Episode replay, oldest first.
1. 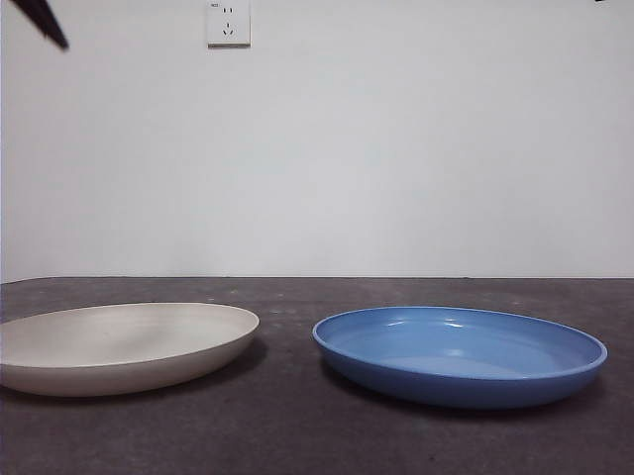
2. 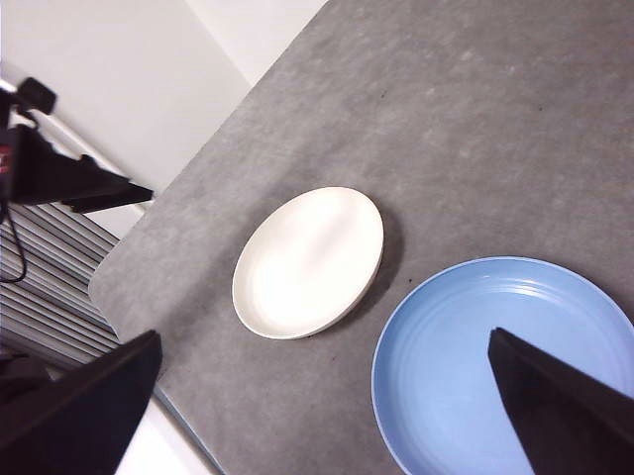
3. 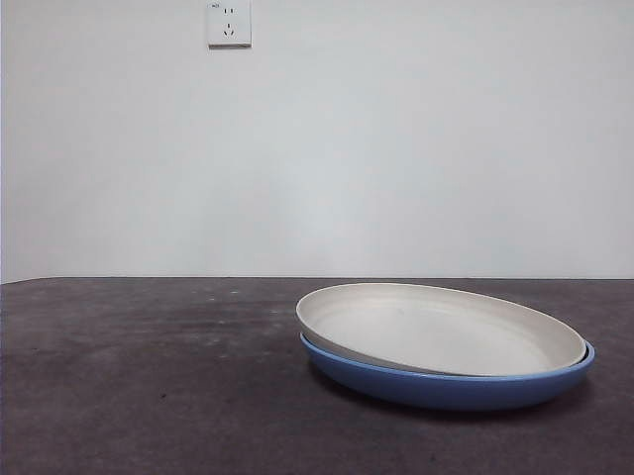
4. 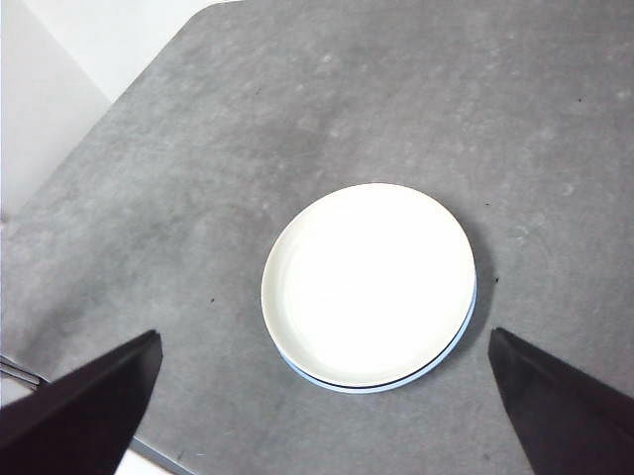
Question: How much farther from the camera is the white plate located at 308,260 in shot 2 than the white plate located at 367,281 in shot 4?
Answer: 9.2 centimeters

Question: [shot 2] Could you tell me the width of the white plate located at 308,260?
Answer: ~19.9 centimeters

